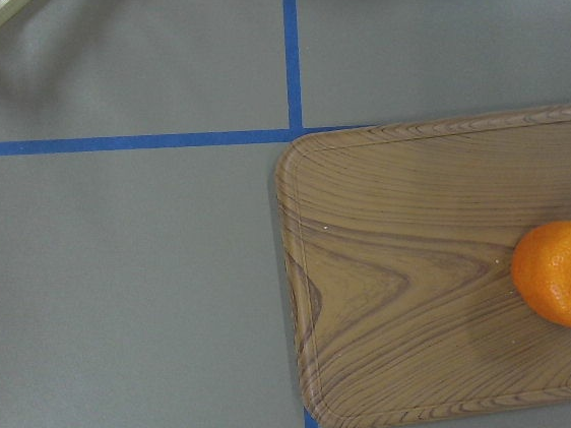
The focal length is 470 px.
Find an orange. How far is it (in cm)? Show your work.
Position in the image: (568, 272)
Edges: (564, 221), (564, 326)
Size in the image = 326 - 221 = 105 px
True size ≈ 6.9 cm
Distance = focal length · true size / size in the image = 470 · 6.9 / 105 = 30.9 cm
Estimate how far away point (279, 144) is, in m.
0.36
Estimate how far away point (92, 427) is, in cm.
34.3
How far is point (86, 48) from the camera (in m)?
0.35
